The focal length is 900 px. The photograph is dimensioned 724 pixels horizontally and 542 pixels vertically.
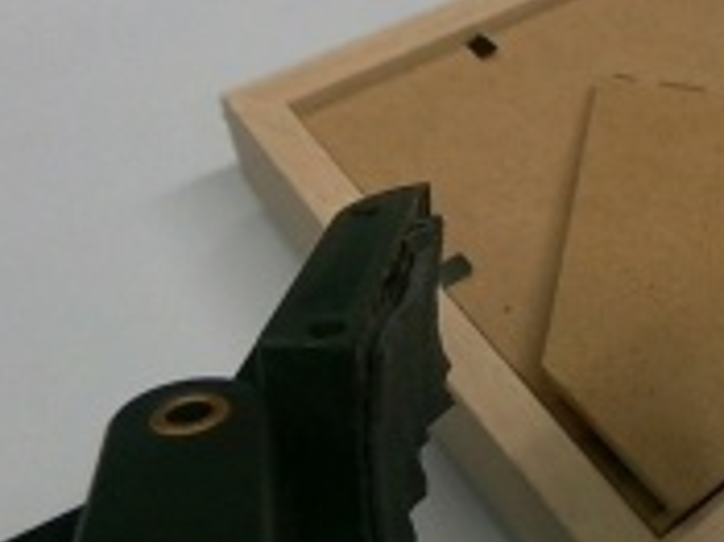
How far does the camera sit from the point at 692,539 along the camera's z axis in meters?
0.11

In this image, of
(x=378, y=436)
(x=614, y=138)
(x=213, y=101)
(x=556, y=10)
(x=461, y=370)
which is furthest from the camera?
(x=213, y=101)

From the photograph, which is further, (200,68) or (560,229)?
(200,68)

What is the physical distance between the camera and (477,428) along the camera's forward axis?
13.2cm

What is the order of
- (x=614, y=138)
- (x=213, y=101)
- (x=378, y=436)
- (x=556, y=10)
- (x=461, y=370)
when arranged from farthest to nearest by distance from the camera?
(x=213, y=101) → (x=556, y=10) → (x=614, y=138) → (x=461, y=370) → (x=378, y=436)

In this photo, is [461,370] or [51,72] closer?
[461,370]

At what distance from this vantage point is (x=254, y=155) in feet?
0.57

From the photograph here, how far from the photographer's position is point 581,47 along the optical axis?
0.587 ft

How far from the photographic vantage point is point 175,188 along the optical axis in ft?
0.67

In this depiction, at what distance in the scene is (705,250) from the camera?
141 mm

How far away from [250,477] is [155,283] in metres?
0.13

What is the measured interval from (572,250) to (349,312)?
7.5cm

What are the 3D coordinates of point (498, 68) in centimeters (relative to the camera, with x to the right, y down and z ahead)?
(2.7, -4.1, 17.8)

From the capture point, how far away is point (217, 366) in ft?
0.57

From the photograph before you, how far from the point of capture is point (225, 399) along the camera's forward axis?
0.243 feet

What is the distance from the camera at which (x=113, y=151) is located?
0.21 metres

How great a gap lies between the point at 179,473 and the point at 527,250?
0.306 feet

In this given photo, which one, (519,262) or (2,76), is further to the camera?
(2,76)

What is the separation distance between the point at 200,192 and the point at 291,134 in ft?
0.14

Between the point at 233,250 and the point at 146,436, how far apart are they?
122mm

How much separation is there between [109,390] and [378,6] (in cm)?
12.1

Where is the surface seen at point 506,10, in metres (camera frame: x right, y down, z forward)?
(0.030, -0.054, 0.183)

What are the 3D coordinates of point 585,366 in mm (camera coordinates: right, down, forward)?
(33, 14, 129)
